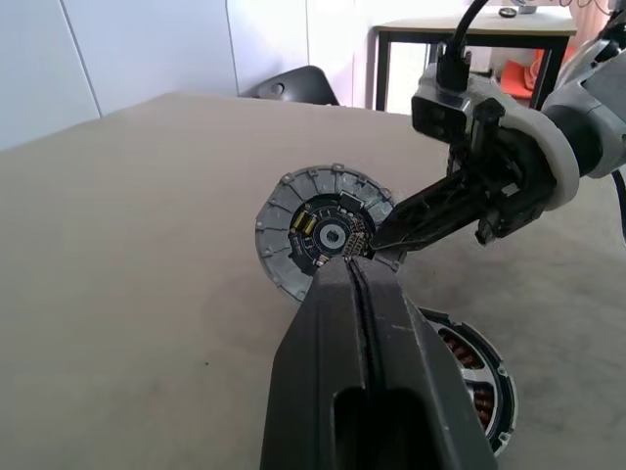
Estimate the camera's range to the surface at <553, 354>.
215 mm

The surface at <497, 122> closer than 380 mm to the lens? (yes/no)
Yes

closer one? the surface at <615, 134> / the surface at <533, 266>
The surface at <615, 134>

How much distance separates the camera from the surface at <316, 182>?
216 mm

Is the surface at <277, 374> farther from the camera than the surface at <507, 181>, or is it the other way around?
The surface at <507, 181>

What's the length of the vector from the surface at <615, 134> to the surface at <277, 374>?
237 mm

